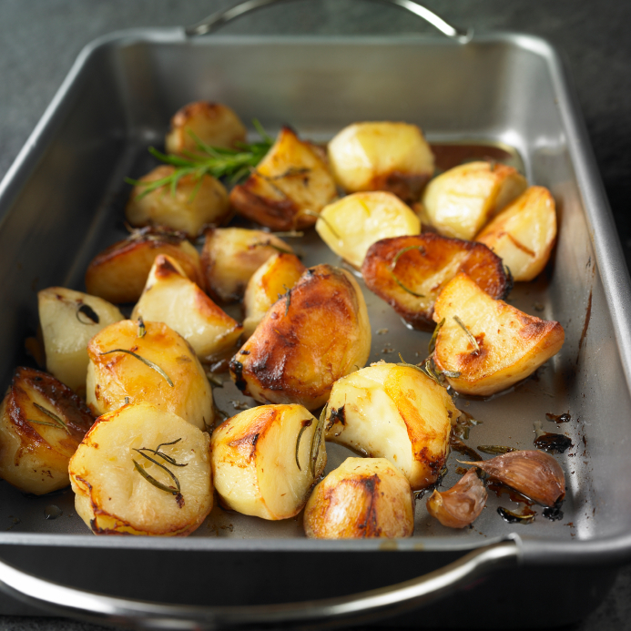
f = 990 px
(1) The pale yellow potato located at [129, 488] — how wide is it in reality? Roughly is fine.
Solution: 50 millimetres
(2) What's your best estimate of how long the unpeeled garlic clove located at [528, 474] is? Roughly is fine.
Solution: 38 millimetres
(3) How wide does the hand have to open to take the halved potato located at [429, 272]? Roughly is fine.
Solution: 41 millimetres
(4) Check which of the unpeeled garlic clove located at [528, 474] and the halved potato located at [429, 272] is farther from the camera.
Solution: the halved potato
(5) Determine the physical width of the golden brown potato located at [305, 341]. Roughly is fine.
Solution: 39 millimetres
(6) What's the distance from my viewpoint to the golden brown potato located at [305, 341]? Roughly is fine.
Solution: 388 millimetres
